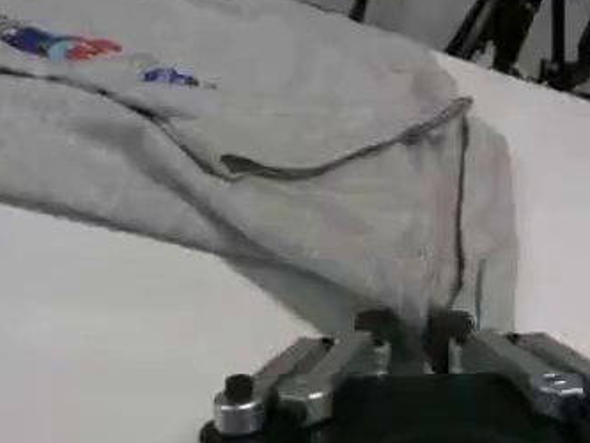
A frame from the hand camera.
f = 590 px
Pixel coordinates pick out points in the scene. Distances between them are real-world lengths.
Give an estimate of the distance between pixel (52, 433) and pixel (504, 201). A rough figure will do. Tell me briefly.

Looks like 24 cm.

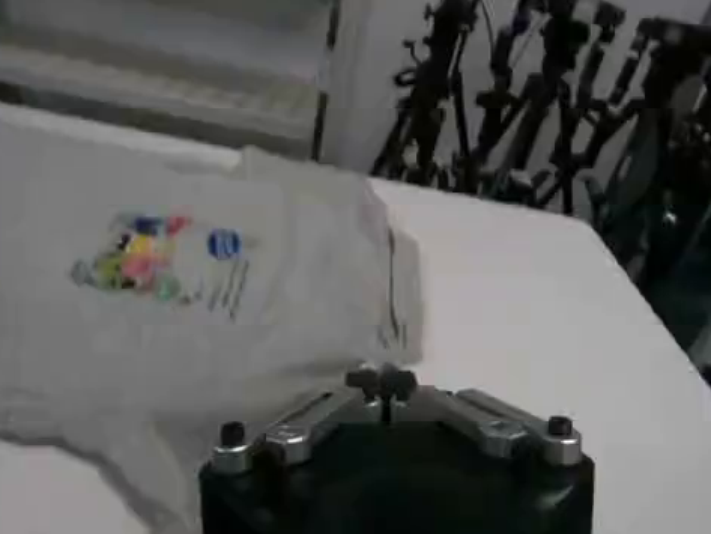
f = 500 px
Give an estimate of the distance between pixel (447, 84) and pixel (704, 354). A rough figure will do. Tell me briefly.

Looks like 106 cm.

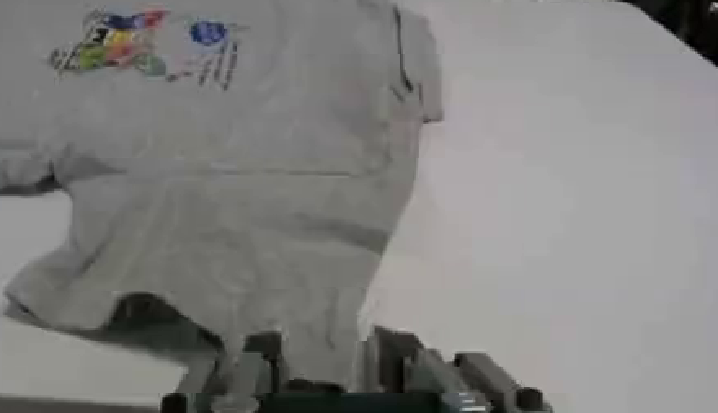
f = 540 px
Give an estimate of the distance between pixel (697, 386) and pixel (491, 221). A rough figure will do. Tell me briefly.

Looks like 12 cm.

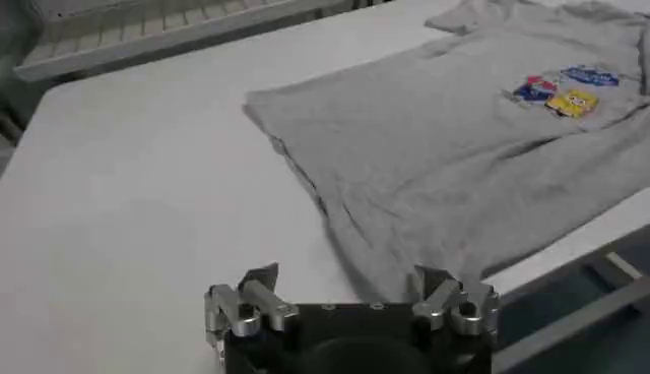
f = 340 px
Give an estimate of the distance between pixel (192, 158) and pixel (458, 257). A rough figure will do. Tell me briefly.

Looks like 30 cm.

